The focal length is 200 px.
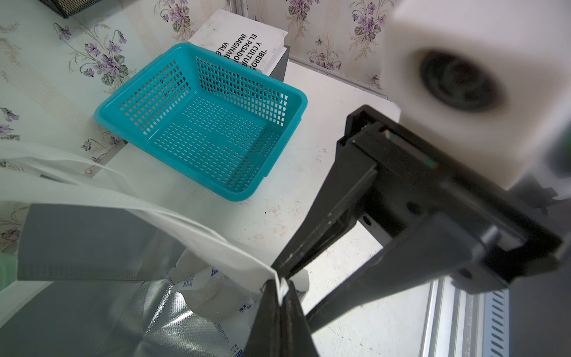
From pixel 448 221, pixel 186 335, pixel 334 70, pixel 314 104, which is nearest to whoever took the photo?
pixel 448 221

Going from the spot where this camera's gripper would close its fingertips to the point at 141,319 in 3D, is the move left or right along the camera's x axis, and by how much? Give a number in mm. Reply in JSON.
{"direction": "left", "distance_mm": 215}

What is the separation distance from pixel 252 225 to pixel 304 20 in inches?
23.39

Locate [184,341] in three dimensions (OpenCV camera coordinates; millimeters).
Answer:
(-148, 236, 305)

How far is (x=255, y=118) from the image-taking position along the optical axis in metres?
0.508

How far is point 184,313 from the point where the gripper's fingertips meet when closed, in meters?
0.308

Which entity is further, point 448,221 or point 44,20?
point 44,20

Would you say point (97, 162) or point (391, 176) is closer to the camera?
point (391, 176)

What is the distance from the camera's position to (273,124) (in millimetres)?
496

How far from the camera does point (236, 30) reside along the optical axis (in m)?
0.538

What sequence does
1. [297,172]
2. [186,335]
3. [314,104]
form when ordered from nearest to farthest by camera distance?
[186,335] → [297,172] → [314,104]

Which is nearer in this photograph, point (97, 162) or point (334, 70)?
point (97, 162)

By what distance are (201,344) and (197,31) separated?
0.651 metres

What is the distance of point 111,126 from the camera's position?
35.8 centimetres

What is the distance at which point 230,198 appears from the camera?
31.0cm

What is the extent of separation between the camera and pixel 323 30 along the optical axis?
610mm

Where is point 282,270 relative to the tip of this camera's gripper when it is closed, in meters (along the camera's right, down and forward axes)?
(0.000, -0.008, 0.000)

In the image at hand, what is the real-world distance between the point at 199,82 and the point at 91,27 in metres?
0.211

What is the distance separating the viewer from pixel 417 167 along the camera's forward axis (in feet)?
0.297

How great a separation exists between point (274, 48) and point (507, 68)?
1.837ft

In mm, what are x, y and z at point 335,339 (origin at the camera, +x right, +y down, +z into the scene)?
(89, 251, 328)

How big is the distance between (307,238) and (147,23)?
60.5cm

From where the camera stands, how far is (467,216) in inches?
2.96

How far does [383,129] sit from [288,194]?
0.334 m

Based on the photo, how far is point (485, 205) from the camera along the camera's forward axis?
78 mm

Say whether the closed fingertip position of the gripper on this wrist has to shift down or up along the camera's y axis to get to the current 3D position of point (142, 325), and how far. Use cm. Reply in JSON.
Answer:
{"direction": "down", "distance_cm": 16.4}

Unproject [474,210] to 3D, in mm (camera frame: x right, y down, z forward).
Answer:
(74, 12, 77)
